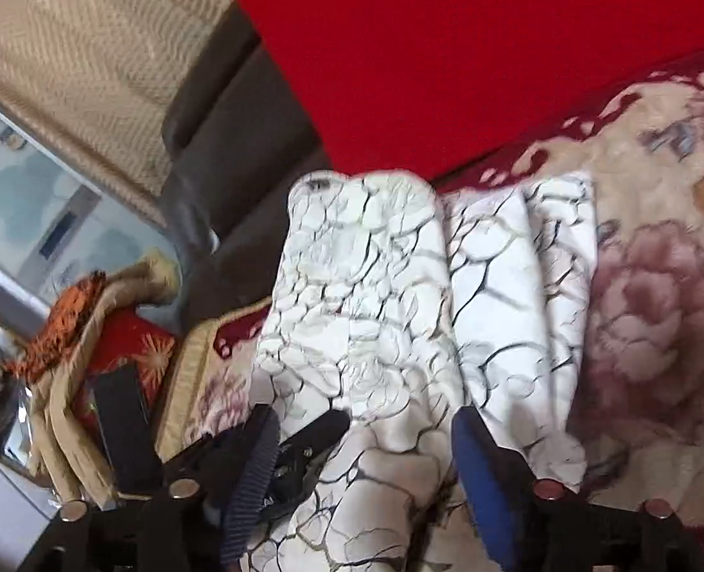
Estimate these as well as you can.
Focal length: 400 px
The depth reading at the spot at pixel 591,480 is 6.0in.
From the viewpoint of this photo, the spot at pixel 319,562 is 5.0in away.
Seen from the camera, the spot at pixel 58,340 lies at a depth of 25.1in.
